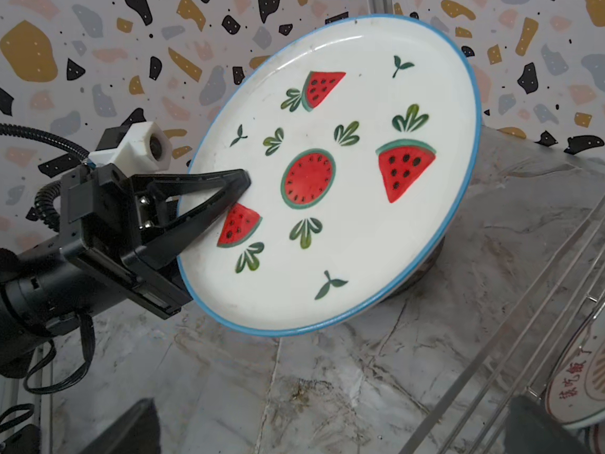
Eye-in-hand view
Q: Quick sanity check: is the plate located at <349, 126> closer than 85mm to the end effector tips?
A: no
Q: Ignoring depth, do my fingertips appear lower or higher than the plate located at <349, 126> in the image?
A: lower
